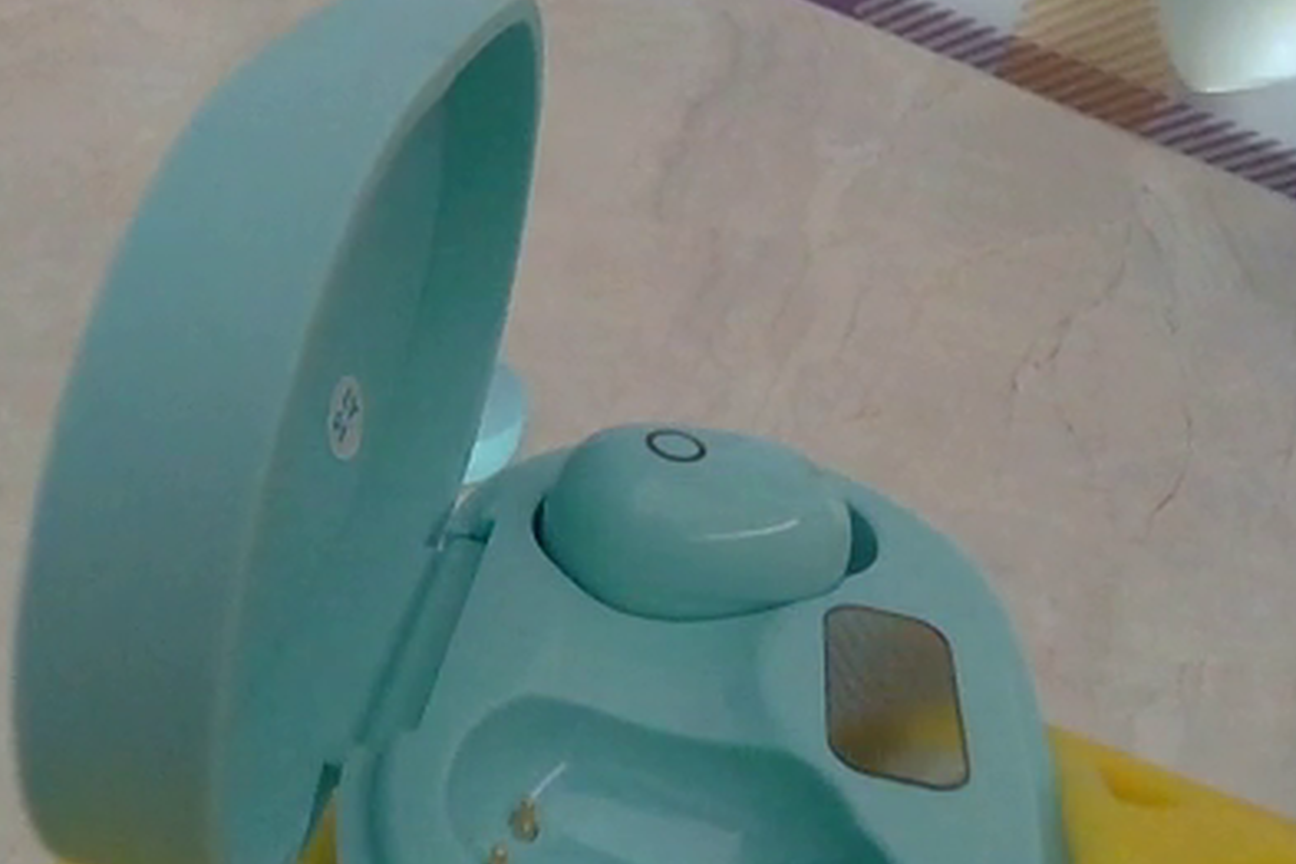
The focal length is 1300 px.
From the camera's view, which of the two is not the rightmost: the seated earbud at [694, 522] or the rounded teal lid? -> The rounded teal lid
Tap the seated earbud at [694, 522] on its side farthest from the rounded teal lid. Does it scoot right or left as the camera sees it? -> Left
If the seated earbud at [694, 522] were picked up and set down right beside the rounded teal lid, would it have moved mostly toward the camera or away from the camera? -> Toward the camera
